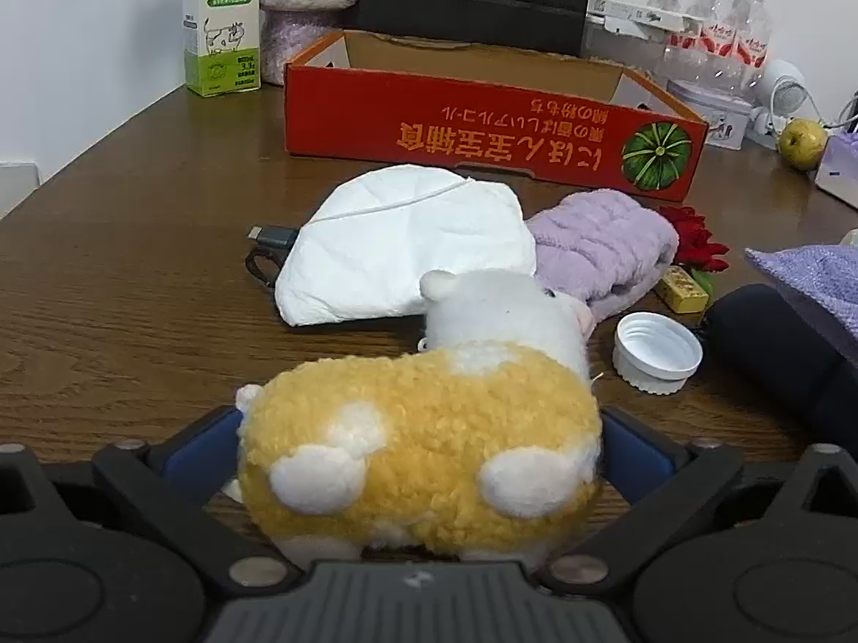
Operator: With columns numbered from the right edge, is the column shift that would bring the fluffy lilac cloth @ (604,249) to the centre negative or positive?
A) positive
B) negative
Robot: A
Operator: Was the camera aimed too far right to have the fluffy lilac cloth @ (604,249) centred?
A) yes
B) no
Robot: B
